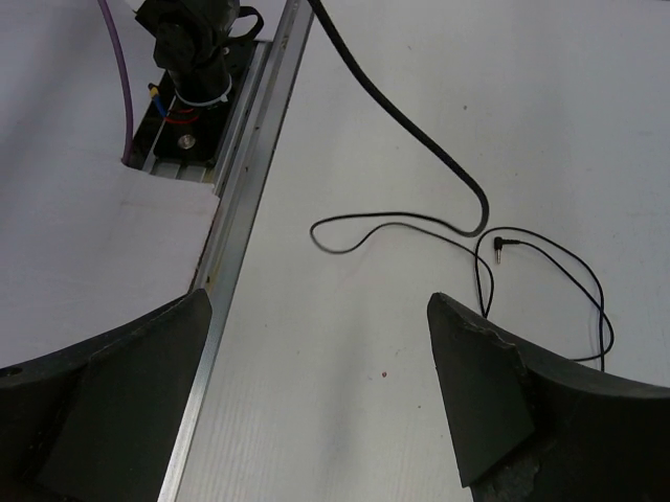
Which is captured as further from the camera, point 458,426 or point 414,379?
point 414,379

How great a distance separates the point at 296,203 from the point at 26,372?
1.181ft

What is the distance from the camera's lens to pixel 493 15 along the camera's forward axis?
55.9cm

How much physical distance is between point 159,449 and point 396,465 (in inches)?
10.09

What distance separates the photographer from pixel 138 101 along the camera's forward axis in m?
0.492

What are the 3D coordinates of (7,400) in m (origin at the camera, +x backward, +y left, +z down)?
(-0.059, 0.047, 0.021)

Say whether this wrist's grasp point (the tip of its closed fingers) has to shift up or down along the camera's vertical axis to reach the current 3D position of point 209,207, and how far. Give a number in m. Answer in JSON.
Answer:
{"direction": "up", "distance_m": 0.068}

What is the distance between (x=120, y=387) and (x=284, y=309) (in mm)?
287

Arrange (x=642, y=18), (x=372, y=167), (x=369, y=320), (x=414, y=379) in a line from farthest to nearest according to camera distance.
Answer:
(x=642, y=18)
(x=372, y=167)
(x=369, y=320)
(x=414, y=379)

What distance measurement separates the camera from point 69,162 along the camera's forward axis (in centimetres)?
45.3

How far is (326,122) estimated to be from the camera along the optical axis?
474mm

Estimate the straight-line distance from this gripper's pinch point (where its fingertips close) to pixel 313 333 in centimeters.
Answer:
22.3

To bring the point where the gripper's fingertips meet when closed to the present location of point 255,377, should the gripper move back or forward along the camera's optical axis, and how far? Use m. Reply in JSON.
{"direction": "forward", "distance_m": 0.200}

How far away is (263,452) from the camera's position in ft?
1.060

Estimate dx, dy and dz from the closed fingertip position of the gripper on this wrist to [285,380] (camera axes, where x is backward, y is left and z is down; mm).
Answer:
(-199, 36, 88)

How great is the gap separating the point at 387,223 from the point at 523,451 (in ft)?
1.135

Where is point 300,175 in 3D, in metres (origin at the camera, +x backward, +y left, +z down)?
(-0.441, 0.037, -0.088)

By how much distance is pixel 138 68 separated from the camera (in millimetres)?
515

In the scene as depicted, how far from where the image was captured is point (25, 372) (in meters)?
0.075

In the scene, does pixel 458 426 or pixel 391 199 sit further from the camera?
pixel 391 199

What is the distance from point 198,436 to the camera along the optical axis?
1.077 feet

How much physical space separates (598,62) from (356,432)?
539 mm

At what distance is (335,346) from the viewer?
1.183ft

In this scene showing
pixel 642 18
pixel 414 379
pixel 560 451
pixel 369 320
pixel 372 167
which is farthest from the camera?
pixel 642 18

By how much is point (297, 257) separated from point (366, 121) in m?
0.190

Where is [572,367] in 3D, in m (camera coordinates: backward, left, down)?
(-0.082, -0.048, 0.022)

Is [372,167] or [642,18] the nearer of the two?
[372,167]
